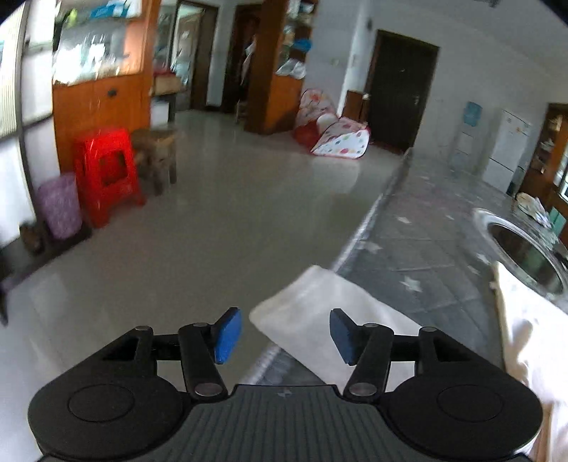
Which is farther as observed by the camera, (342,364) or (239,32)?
(239,32)

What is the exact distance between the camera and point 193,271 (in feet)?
3.778

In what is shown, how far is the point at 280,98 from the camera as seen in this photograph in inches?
117.64

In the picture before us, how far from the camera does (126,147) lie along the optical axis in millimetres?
1187

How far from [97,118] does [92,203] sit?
1.847 ft

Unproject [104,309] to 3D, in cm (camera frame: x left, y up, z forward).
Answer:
(73.7, -24.3, 86.7)

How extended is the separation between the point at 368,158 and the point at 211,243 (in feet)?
8.593

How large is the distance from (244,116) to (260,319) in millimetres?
3552

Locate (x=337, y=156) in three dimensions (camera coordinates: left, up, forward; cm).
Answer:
(-58.3, 103.8, 280.2)

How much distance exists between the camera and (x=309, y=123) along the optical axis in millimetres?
3158

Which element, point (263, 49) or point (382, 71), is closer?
point (263, 49)

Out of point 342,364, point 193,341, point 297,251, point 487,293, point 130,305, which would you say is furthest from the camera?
point 297,251

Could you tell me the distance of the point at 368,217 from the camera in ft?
1.093

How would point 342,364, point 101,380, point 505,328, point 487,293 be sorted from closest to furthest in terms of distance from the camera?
point 101,380, point 342,364, point 505,328, point 487,293

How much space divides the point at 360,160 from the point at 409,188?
109.82 inches

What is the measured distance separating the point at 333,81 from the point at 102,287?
140.43 inches

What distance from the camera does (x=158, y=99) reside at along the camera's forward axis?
9.372ft

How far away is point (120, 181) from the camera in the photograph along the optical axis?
1239mm

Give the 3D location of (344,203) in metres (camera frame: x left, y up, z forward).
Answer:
(-0.448, 0.353, 1.966)

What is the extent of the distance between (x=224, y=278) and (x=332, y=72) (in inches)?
129.10

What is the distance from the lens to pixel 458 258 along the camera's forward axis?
0.961 feet

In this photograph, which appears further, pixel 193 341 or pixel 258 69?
pixel 258 69

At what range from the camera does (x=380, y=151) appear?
12.040 feet
